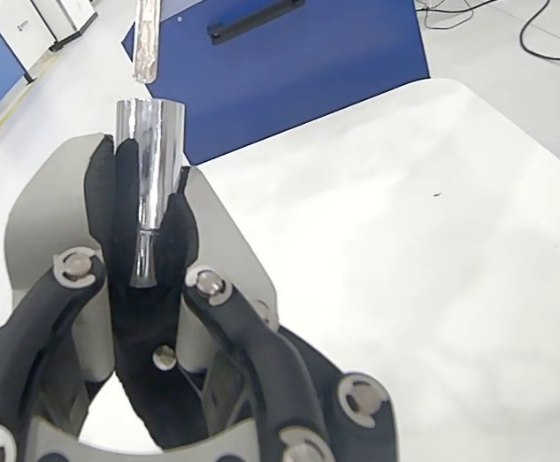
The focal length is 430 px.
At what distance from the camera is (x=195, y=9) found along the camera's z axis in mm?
585

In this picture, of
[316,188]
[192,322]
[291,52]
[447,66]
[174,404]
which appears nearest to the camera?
[192,322]

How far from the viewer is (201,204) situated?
0.109m

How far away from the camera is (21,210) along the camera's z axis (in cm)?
8.4

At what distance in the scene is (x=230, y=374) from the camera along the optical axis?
0.083 m

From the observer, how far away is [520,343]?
13.97 inches

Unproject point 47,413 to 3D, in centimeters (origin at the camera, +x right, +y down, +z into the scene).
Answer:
(-3.9, 3.2, 6.9)

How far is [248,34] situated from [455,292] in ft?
1.436

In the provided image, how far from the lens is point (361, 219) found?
48.9cm

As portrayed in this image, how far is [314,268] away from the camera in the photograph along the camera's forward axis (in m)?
0.460

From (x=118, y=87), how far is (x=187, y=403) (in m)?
3.435

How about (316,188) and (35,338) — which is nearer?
(35,338)

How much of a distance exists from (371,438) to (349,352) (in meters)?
0.314

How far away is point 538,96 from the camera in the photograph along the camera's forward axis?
1.507 meters

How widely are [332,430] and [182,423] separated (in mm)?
46

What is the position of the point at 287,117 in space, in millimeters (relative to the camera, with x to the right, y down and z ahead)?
(15, -185, 711)

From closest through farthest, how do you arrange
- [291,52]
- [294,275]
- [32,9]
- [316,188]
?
[294,275], [316,188], [291,52], [32,9]

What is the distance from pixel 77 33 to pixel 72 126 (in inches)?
141.31

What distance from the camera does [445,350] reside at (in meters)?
0.365

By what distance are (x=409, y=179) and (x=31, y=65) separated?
5802 mm

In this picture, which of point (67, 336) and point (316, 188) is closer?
point (67, 336)

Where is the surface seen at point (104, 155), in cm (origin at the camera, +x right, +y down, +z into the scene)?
(-4.5, -1.9, 10.4)
